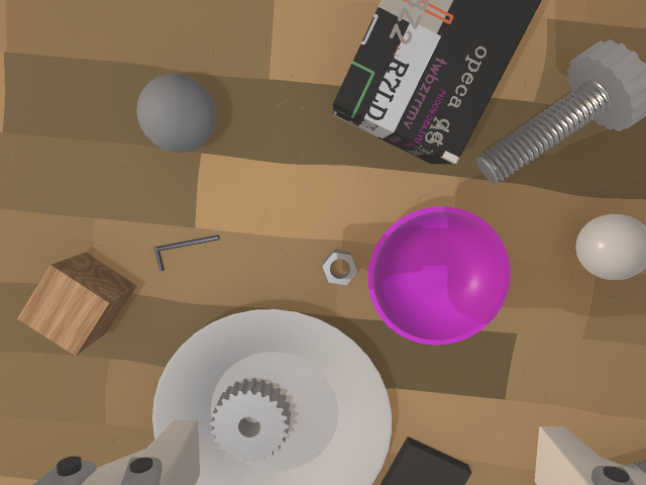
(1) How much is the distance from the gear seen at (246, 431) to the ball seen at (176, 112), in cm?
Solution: 20 cm
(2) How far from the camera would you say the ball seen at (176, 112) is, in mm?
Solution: 244 mm
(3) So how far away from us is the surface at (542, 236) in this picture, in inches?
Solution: 12 in
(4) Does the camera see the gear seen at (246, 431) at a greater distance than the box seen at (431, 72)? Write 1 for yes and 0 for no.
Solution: 1
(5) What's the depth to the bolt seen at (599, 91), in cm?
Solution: 25 cm
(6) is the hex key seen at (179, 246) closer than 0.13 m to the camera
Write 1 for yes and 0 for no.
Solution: 0
